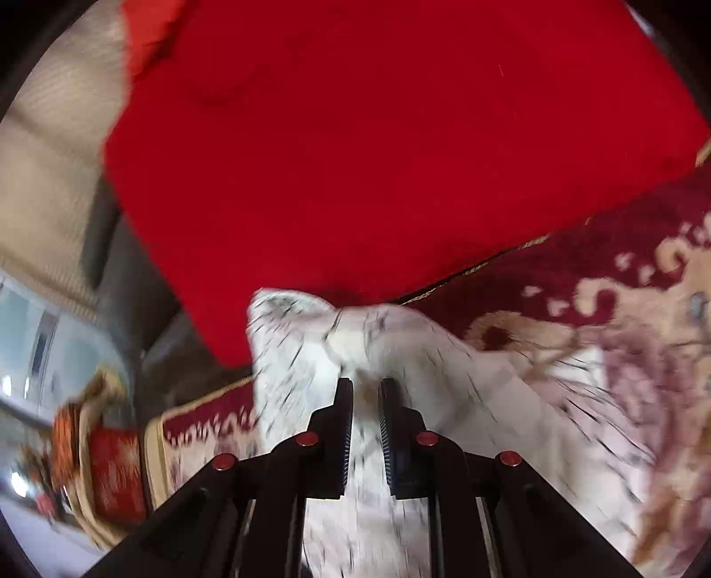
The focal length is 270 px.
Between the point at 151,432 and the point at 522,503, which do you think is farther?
the point at 151,432

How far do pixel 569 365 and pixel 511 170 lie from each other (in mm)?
181

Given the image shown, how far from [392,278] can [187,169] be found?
1.009ft

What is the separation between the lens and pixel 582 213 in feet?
0.62

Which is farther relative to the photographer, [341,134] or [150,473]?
[150,473]

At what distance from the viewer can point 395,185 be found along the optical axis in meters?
0.25

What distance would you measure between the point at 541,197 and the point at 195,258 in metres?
0.43

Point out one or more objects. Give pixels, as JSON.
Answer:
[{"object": "white veined garment", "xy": [400, 356]}]

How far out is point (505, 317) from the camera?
0.629 ft

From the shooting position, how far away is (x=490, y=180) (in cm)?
21.6

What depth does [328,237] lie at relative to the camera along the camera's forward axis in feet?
0.96

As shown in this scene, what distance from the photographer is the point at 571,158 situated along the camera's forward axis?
0.18m

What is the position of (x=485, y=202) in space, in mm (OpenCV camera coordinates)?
(119, -105, 227)

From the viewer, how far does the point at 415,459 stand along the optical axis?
7.3 centimetres

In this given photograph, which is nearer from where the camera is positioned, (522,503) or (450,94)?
(522,503)

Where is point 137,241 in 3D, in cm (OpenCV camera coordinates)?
(-39.7, -12.7, 35.6)

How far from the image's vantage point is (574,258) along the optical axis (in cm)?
18.2

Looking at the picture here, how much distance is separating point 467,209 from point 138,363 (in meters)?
0.93
